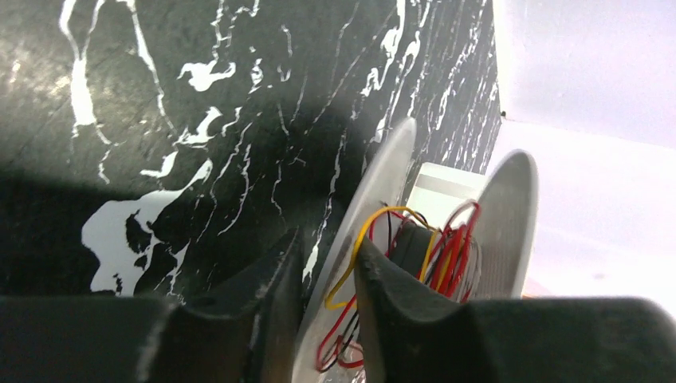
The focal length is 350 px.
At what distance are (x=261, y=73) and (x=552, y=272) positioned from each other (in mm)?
888

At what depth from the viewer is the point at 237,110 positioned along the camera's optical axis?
0.137m

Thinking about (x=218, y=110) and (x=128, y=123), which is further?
(x=218, y=110)

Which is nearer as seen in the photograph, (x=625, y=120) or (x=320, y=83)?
(x=320, y=83)

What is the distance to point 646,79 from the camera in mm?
558

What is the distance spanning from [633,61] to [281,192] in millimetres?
633

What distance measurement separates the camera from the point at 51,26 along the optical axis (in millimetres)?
81

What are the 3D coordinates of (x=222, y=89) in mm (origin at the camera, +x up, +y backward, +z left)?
(39, -128, 41)

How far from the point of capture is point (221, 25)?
0.393ft

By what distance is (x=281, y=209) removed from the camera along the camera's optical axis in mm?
179

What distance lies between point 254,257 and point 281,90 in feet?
0.267

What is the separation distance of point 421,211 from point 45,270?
30.8 centimetres

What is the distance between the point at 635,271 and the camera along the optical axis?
28.96 inches

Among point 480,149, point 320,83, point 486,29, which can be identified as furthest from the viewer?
point 480,149

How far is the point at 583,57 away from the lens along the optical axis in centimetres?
54.9

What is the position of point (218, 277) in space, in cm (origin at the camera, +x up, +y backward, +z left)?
(-3.7, -15.3, 5.1)

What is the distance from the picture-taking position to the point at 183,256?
13.4cm

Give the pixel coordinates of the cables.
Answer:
[450,255]
